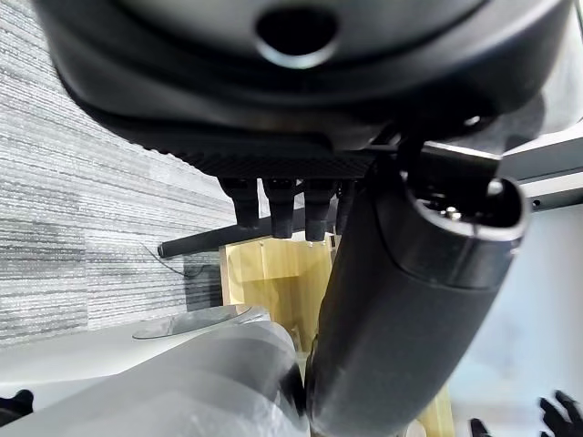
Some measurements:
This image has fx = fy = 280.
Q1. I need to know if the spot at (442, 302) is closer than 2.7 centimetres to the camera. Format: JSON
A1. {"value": false}

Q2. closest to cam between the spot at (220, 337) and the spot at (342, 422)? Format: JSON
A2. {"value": "spot at (342, 422)"}

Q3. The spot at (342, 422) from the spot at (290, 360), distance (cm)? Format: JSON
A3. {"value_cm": 2.8}

